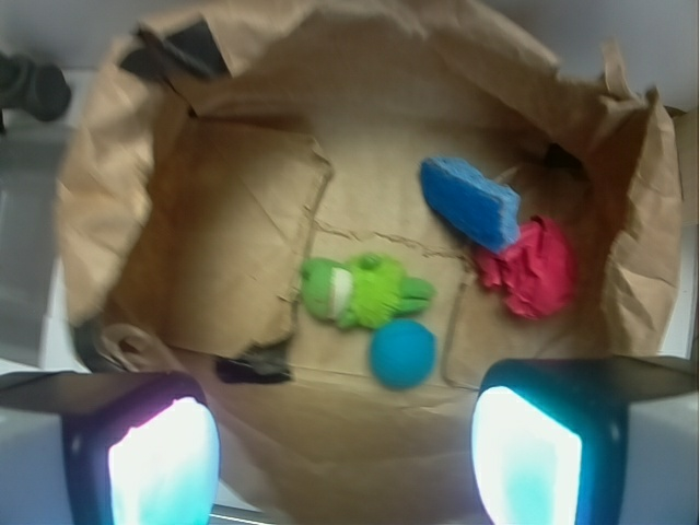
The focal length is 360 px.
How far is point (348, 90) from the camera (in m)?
0.223
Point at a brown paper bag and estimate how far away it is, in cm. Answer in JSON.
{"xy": [198, 191], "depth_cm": 24.1}
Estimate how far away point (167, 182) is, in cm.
23.3
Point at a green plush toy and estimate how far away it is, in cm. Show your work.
Pixel: (365, 290)
Edges: (301, 290), (434, 290)
Size in the image = 434 − 301 = 133 px
Actual size ≈ 7.8 cm
Distance = focal length × actual size ÷ size in the image = 360 × 7.8 ÷ 133 = 21.1 cm
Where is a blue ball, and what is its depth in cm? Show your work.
Pixel: (401, 350)
Edges: (403, 319), (403, 388)
Size in the image = 388 − 319 = 69 px
Actual size ≈ 4.0 cm
Distance = focal length × actual size ÷ size in the image = 360 × 4.0 ÷ 69 = 20.9 cm
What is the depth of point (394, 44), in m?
0.171
